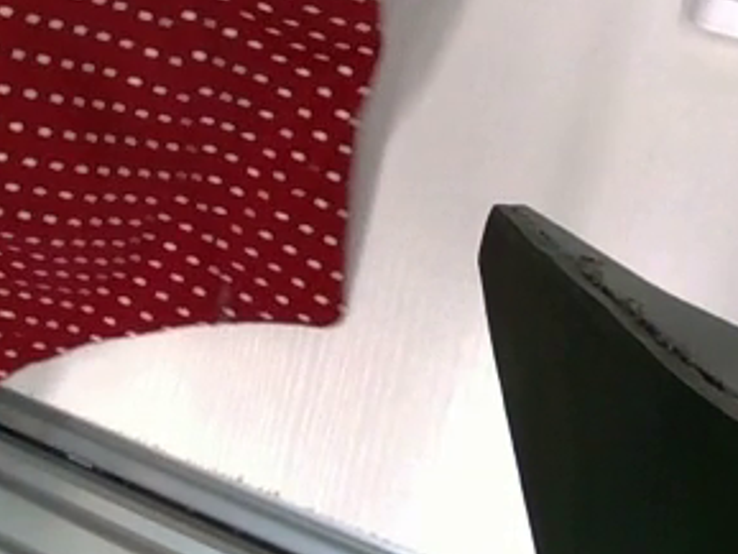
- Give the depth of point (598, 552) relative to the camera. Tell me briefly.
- The z-distance from the camera to point (598, 552) is 11.4 centimetres.
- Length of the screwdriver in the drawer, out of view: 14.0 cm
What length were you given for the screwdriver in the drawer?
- 14.0 cm
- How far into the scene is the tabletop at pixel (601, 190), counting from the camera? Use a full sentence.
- The camera is separated from the tabletop at pixel (601, 190) by 43.8 centimetres.
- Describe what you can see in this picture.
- A red cloth with rows of small white dots lies on a pale surface, with a dark, tapered gripper finger at the right and a grey metallic-looking edge at the bottom left.
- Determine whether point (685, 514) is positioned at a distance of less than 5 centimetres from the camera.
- no
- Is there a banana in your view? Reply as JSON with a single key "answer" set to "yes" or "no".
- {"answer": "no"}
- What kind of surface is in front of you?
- It is a flat, whitish surface with a faint grain.
